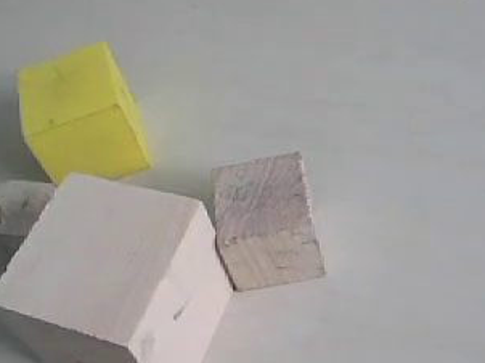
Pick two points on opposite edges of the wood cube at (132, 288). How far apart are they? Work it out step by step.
Actual span ≈ 10.8 cm
Opposite edges: (25, 240), (215, 325)
Span in pixels = sqrt((215 - 25)^2 + (325 - 240)^2) = 208 px
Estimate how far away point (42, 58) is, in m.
0.603
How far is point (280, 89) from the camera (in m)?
0.523
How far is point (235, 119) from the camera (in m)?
0.517
